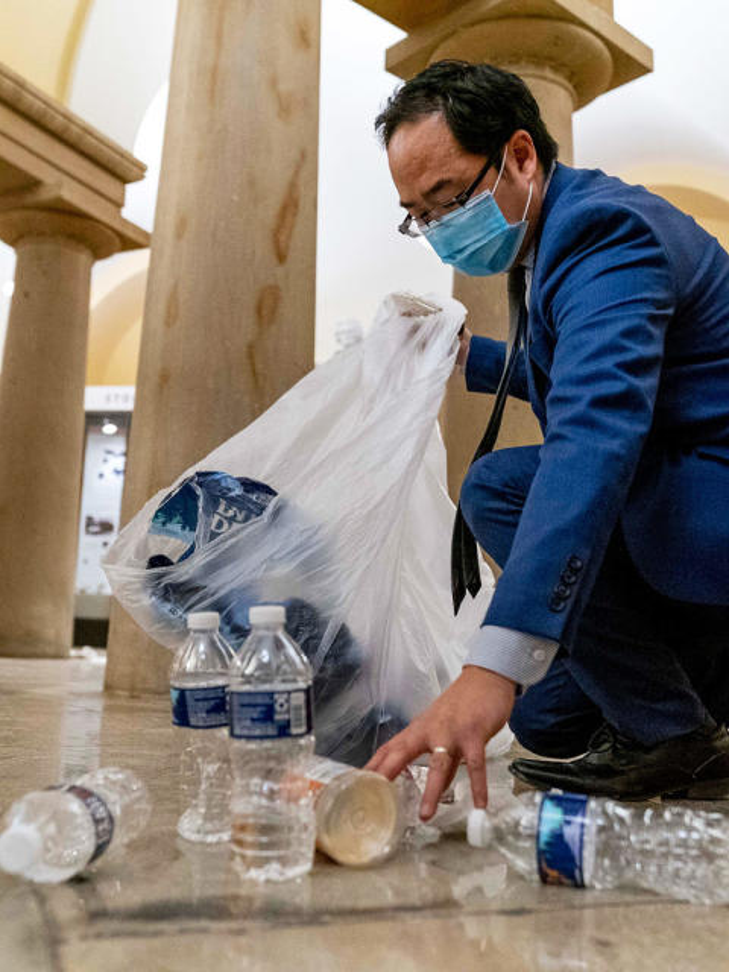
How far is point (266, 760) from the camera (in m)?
1.221
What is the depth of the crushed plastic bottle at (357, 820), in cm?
123.8
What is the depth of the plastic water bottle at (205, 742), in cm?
139.9
